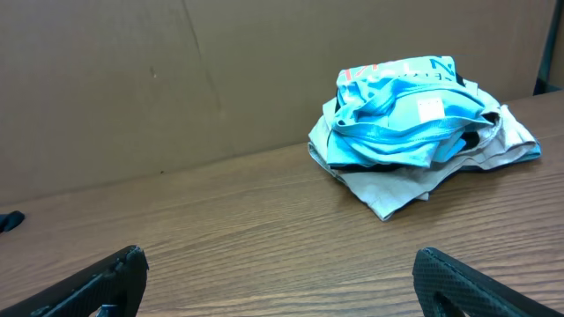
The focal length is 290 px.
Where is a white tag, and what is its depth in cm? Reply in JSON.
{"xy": [429, 106], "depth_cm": 32.8}
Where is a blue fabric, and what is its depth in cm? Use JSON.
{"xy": [382, 135], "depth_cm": 34.3}
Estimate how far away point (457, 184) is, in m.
0.39
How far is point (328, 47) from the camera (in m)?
0.55
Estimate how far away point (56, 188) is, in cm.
68.8
